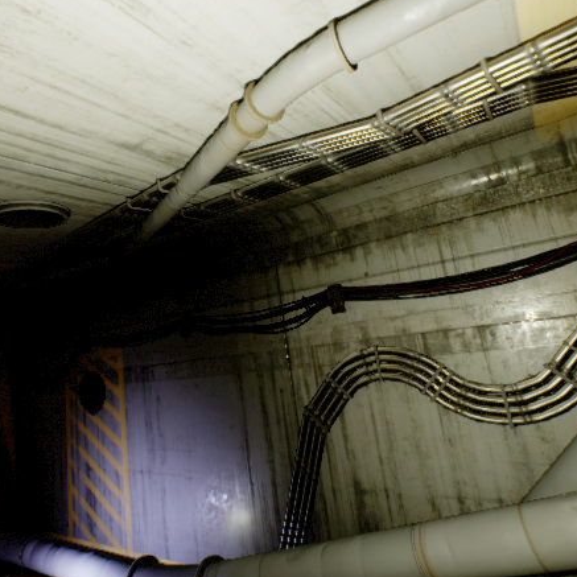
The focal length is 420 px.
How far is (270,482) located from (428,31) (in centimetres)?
621

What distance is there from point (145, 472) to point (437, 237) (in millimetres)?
6619

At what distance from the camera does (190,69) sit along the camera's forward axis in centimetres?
260

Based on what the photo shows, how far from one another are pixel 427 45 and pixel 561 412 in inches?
157

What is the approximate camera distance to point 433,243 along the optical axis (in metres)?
5.42

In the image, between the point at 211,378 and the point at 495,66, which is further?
the point at 211,378

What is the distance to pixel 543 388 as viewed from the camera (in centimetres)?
478

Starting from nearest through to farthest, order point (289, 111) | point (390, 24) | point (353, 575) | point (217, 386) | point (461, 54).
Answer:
point (390, 24) < point (461, 54) < point (289, 111) < point (353, 575) < point (217, 386)

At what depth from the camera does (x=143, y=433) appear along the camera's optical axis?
8197 mm

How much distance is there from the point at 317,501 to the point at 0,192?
18.2 feet

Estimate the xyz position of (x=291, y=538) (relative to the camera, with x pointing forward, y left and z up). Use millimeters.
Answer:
(6404, -12, -3428)

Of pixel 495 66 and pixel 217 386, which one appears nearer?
pixel 495 66

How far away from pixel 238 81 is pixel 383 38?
42.2 inches

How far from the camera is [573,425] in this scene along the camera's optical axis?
186 inches

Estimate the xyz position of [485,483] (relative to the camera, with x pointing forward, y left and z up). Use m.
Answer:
(5.17, -2.19, -2.14)

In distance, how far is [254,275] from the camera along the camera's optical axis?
6896mm

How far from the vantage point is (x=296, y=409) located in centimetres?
646

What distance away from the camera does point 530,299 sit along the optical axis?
4.89m

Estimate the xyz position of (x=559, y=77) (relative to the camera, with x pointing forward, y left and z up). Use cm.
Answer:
(329, -215, 170)

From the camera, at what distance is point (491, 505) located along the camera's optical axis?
5141mm

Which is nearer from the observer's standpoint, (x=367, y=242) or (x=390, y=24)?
(x=390, y=24)

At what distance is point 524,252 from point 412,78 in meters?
2.74

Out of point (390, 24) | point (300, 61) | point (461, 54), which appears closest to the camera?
point (390, 24)
